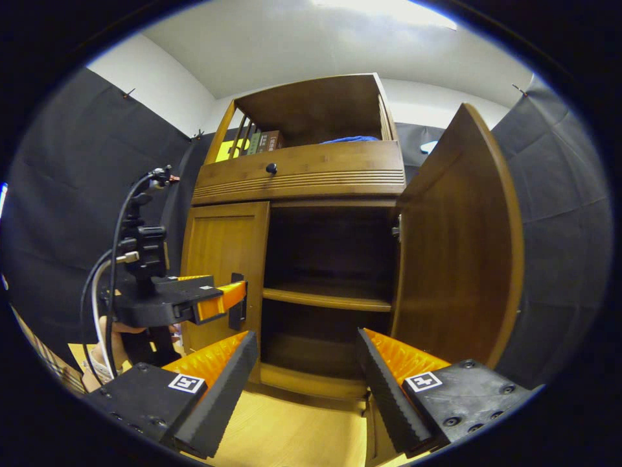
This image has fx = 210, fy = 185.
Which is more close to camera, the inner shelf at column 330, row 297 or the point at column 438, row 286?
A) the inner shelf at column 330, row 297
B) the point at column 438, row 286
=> B) the point at column 438, row 286
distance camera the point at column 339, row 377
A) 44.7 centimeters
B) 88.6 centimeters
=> A) 44.7 centimeters
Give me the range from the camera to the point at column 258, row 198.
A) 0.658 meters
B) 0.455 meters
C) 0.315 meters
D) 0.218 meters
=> B) 0.455 meters
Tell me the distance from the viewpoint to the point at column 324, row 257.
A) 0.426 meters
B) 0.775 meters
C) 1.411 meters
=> B) 0.775 meters
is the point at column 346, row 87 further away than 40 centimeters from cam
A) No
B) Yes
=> B) Yes
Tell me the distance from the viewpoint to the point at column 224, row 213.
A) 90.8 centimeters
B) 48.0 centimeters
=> B) 48.0 centimeters
